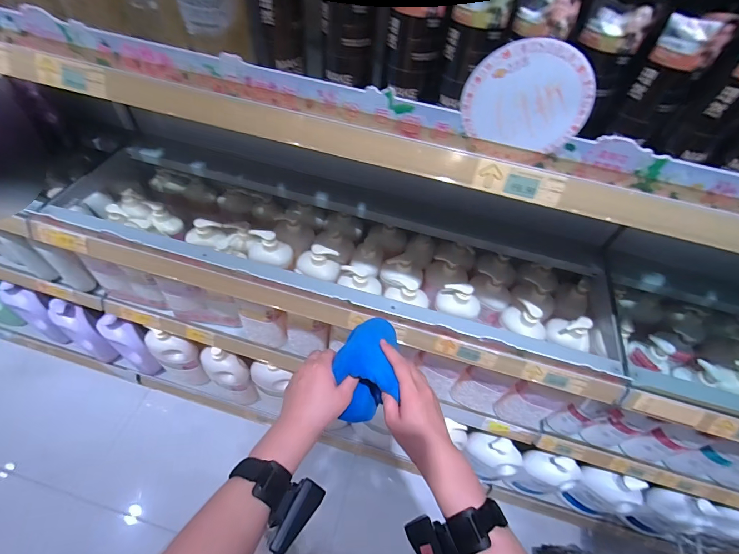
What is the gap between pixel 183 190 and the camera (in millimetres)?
1013

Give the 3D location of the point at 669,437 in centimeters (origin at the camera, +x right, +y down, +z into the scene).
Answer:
(64.0, 34.2, 76.7)

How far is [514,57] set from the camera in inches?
14.59

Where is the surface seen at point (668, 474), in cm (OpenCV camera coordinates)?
(72.0, 47.5, 86.4)

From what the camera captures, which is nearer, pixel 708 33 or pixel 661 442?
pixel 708 33

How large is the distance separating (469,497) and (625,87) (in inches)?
18.24

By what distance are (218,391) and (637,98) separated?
1.246 meters

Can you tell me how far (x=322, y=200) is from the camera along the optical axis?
861mm

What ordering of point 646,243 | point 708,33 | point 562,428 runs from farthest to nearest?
point 562,428 > point 646,243 > point 708,33

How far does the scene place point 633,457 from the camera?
2.862 ft

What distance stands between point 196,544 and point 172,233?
781mm

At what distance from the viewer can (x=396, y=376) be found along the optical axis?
1.415 feet

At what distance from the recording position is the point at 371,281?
0.833 metres

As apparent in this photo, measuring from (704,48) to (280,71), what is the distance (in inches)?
17.51

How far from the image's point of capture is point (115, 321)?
1.040m

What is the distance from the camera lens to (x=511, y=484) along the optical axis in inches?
42.73

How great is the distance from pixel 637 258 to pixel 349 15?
0.756m

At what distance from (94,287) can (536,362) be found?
3.602 feet

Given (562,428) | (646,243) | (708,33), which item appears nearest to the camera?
(708,33)

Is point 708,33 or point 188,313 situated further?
point 188,313

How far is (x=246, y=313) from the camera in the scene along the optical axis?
813 millimetres

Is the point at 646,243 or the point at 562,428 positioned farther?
the point at 562,428

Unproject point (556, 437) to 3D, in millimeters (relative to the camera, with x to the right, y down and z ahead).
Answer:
(468, 401, 899)
